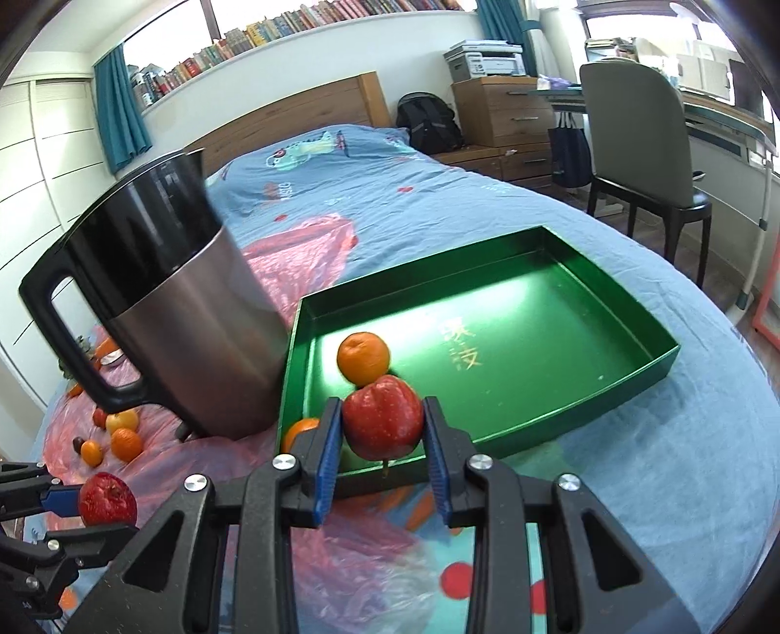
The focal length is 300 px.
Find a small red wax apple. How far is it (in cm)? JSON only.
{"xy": [383, 414], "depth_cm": 10.1}
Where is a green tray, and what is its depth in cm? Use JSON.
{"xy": [526, 342], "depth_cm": 23.0}
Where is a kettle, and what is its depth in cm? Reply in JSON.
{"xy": [150, 256], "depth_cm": 14.6}
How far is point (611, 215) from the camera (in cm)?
133.0
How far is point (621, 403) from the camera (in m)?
0.15
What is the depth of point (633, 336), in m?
0.19
